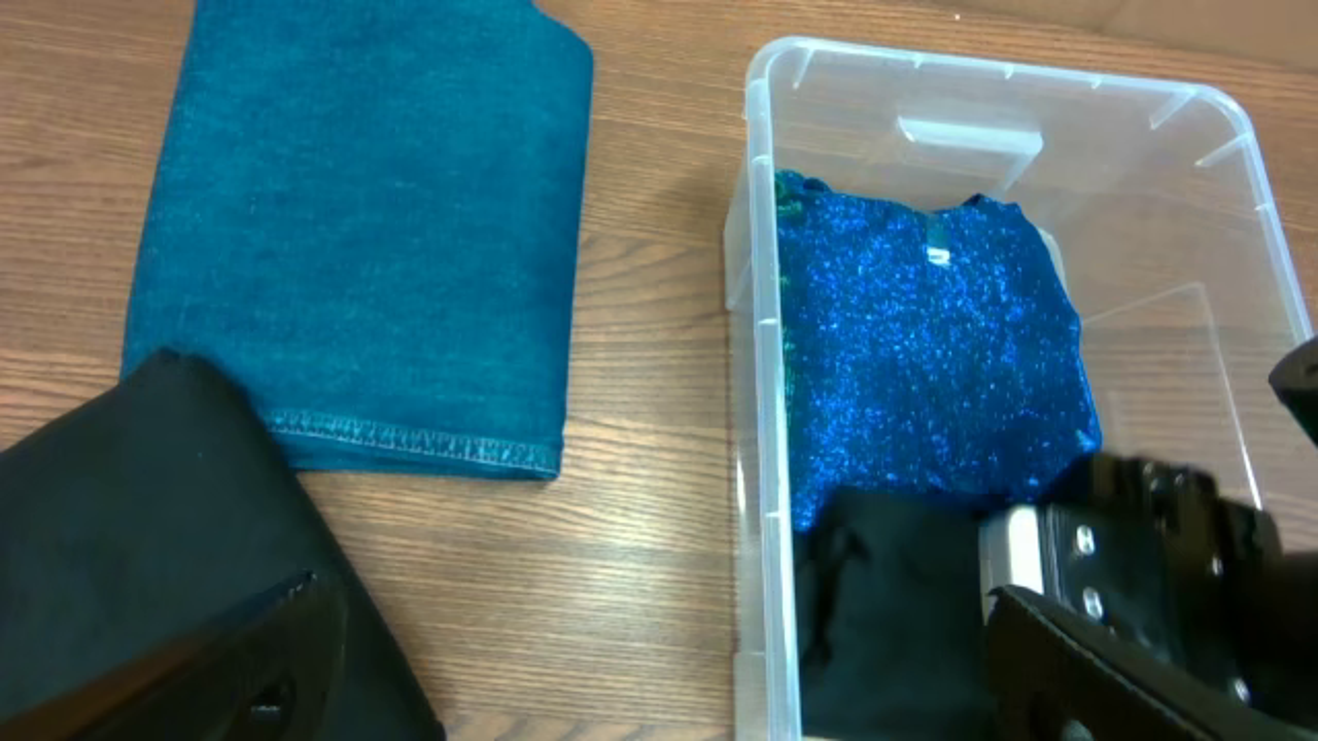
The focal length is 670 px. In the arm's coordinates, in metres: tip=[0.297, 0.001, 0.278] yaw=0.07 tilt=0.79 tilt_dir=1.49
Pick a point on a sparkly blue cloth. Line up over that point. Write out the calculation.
Sparkly blue cloth: pixel (938, 353)
Where the gripper would land: (581, 596)
Error right in the image ≈ 0.196 m
Error up in the image ≈ 0.133 m
Image right, in the arm's axes = (cos(yaw), sin(yaw)) = (cos(0.07), sin(0.07)) = (0.998, 0.070)
Image up, in the arm's axes = (-sin(yaw), cos(yaw)) = (-0.070, 0.998)
Move = error right × image right + error up × image up = 0.196 × (0.998, 0.070) + 0.133 × (-0.070, 0.998) = (0.186, 0.146) m
Target = tip + move = (0.297, 0.001) + (0.186, 0.146) = (0.483, 0.147) m
Distance to move = √(0.186² + 0.146²) = 0.236 m
Lined up before moving (within 0.02 m)? 0.236 ≥ 0.02, so no
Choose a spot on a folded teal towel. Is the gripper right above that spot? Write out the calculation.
Folded teal towel: pixel (361, 227)
Where the gripper would land: (581, 596)
Error right in the image ≈ -0.125 m
Error up in the image ≈ 0.183 m
Image right, in the arm's axes = (cos(yaw), sin(yaw)) = (cos(0.07), sin(0.07)) = (0.998, 0.070)
Image up, in the arm's axes = (-sin(yaw), cos(yaw)) = (-0.070, 0.998)
Move = error right × image right + error up × image up = -0.125 × (0.998, 0.070) + 0.183 × (-0.070, 0.998) = (-0.138, 0.174) m
Target = tip + move = (0.297, 0.001) + (-0.138, 0.174) = (0.159, 0.175) m
Distance to move = √((-0.138)² + 0.174²) = 0.222 m
Lined up (within 0.02 m)? 0.222 ≥ 0.02, so no
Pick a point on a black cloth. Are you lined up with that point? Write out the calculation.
Black cloth: pixel (884, 597)
Where the gripper would land: (581, 596)
Error right in the image ≈ 0.144 m
Error up in the image ≈ 0.000 m
Image right, in the arm's axes = (cos(yaw), sin(yaw)) = (cos(0.07), sin(0.07)) = (0.998, 0.070)
Image up, in the arm's axes = (-sin(yaw), cos(yaw)) = (-0.070, 0.998)
Move = error right × image right + error up × image up = 0.144 × (0.998, 0.070) + 0.000 × (-0.070, 0.998) = (0.144, 0.010) m
Target = tip + move = (0.297, 0.001) + (0.144, 0.010) = (0.441, 0.011) m
Distance to move = √(0.144² + 0.010²) = 0.144 m
Lined up (within 0.02 m)? 0.144 ≥ 0.02, so no
